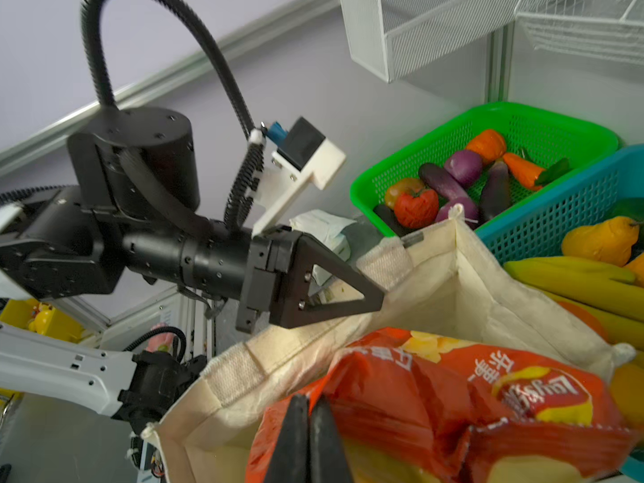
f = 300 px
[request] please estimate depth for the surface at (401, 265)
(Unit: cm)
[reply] Approximately 24.8 centimetres
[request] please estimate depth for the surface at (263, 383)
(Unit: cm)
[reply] Approximately 24.5 centimetres
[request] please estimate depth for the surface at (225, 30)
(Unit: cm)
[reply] Approximately 45.7 centimetres
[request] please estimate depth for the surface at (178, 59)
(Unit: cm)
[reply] Approximately 45.7 centimetres
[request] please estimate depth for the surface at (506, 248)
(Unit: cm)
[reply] Approximately 44.3 centimetres
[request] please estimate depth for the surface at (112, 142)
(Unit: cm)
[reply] Approximately 16.8 centimetres
